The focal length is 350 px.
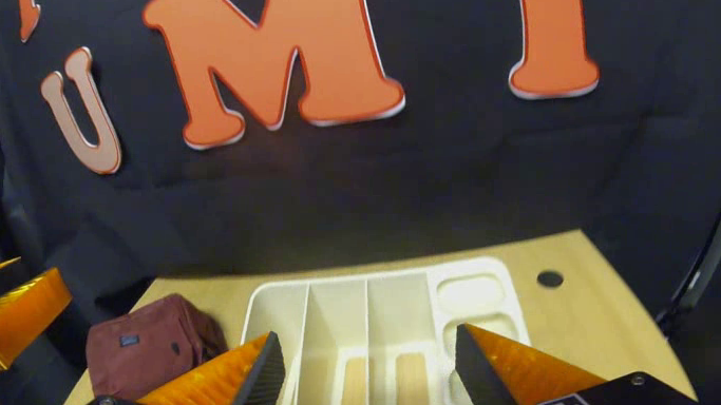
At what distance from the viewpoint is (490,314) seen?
37.7 cm

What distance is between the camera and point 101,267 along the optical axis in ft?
2.490

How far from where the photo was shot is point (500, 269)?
0.421 metres

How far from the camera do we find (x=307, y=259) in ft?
2.265

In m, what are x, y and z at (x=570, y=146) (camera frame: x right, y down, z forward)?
(0.370, -0.110, 0.505)

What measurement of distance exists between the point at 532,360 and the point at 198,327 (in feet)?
2.031

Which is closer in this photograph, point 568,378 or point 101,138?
point 568,378

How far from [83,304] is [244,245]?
0.628 metres

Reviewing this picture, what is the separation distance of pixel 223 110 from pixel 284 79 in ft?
0.372

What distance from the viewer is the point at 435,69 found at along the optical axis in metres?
0.433

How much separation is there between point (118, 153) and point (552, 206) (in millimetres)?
869

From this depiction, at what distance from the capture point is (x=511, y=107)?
0.463 meters

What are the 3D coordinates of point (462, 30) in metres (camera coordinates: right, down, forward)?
(0.144, -0.270, 0.397)

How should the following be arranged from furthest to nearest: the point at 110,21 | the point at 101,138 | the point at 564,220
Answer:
1. the point at 564,220
2. the point at 101,138
3. the point at 110,21

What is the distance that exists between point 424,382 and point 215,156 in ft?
1.747

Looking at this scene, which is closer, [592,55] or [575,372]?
[575,372]

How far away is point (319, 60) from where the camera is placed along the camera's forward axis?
424 millimetres

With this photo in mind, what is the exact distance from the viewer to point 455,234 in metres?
0.638

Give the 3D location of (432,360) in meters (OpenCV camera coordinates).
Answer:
(0.114, 0.282, 0.471)

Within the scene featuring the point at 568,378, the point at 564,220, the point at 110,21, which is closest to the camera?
the point at 568,378

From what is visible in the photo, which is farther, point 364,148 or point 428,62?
point 364,148

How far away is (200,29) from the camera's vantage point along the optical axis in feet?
1.301

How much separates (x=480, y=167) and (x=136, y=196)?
0.674 metres
